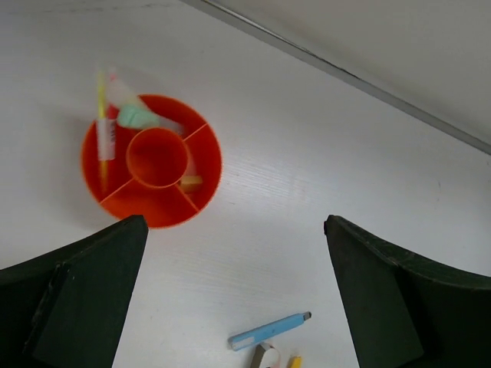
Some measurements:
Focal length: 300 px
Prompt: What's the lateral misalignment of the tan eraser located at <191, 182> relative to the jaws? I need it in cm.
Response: 6.4 centimeters to the left.

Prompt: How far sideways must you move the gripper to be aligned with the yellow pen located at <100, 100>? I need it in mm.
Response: 136 millimeters to the left.

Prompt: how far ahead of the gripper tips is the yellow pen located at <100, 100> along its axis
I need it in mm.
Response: 168 millimeters.

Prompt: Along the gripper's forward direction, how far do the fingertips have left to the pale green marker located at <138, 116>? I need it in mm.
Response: 162 millimeters.

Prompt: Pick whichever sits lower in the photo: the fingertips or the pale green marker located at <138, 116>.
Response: The fingertips.

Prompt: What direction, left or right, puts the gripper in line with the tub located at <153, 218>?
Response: Left.

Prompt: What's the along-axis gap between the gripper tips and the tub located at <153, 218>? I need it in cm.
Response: 10.6 centimeters.

